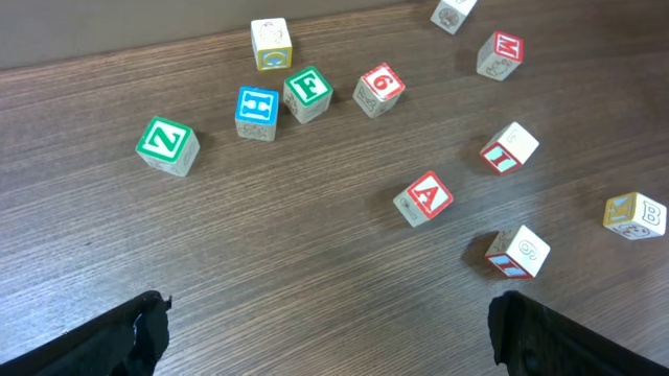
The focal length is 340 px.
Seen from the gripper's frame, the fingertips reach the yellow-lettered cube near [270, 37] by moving 0.055 meters to the left, 0.061 meters up and 0.242 meters forward.
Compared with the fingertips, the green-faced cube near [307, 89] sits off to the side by 0.022 meters to the left.
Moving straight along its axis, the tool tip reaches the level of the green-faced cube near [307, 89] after 0.211 meters.
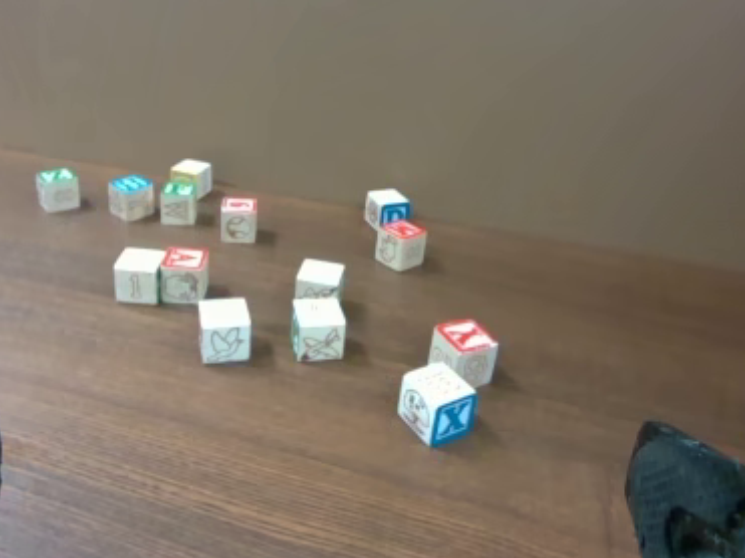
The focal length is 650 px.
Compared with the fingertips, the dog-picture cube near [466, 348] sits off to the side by 0.090 meters to the right.
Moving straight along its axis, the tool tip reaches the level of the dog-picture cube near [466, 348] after 0.253 meters.
